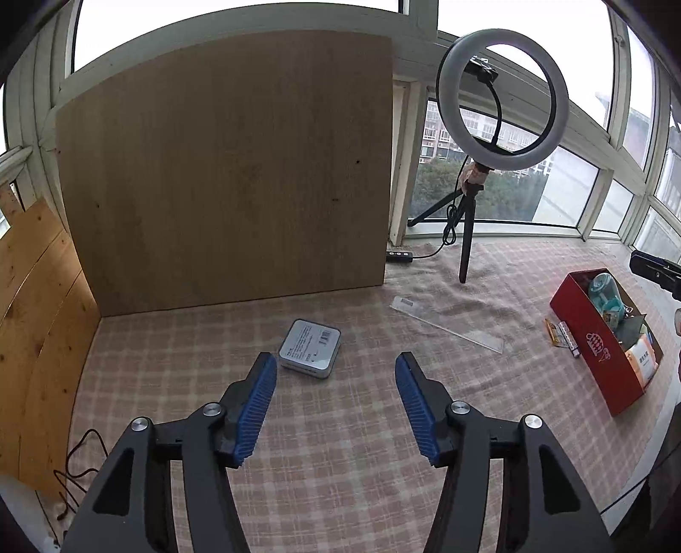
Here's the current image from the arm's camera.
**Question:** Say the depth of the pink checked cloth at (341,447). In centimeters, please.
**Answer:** Approx. 25.7 cm.

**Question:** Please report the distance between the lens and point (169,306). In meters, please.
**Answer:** Approx. 0.385 m.

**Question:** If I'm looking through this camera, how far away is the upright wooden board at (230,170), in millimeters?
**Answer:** Approx. 301 mm.

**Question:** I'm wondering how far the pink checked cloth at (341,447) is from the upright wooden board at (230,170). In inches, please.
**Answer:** Approx. 14.5 in.

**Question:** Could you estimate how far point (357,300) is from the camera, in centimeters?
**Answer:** Approx. 42.3 cm.

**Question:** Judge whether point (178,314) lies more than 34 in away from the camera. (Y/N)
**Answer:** N.

